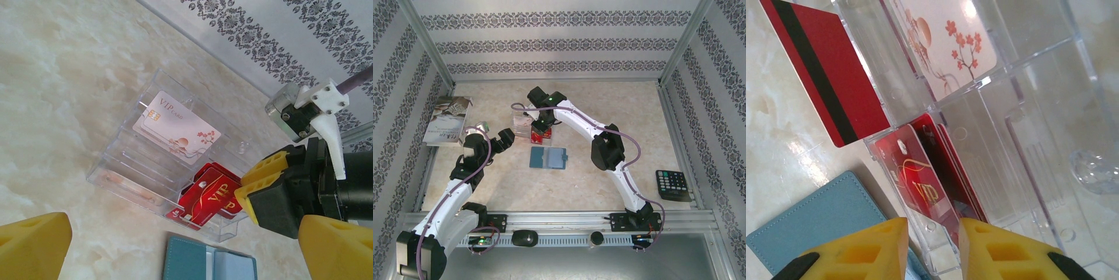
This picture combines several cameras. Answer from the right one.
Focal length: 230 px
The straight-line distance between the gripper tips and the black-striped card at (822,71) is 10.5 centimeters.
